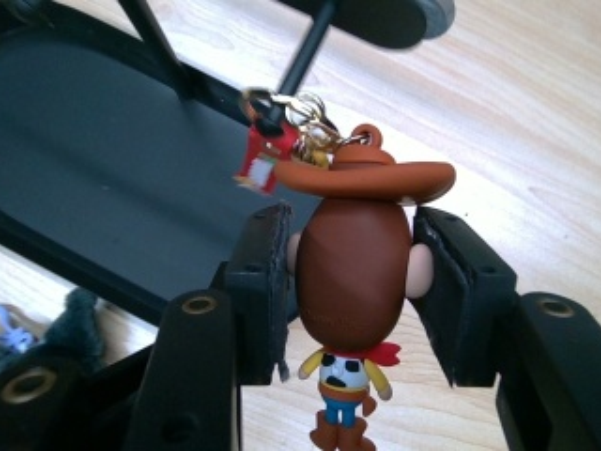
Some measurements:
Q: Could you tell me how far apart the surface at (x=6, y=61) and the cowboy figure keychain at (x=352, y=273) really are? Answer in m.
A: Measured in 3D, the distance from the surface at (x=6, y=61) to the cowboy figure keychain at (x=352, y=273) is 0.322 metres.
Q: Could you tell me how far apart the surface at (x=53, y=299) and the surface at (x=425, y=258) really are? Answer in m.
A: Measured in 3D, the distance from the surface at (x=53, y=299) to the surface at (x=425, y=258) is 0.275 metres.
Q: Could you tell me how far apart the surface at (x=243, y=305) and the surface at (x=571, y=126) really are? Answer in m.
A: Measured in 3D, the distance from the surface at (x=243, y=305) to the surface at (x=571, y=126) is 0.318 metres.
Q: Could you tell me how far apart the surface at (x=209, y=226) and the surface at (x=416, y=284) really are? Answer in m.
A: Measured in 3D, the distance from the surface at (x=209, y=226) to the surface at (x=416, y=284) is 0.212 metres.
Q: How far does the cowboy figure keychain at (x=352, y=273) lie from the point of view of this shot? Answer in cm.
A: The z-distance from the camera to the cowboy figure keychain at (x=352, y=273) is 8.7 centimetres.
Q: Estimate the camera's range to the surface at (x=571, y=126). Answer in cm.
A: The distance from the camera to the surface at (x=571, y=126) is 29.5 centimetres.
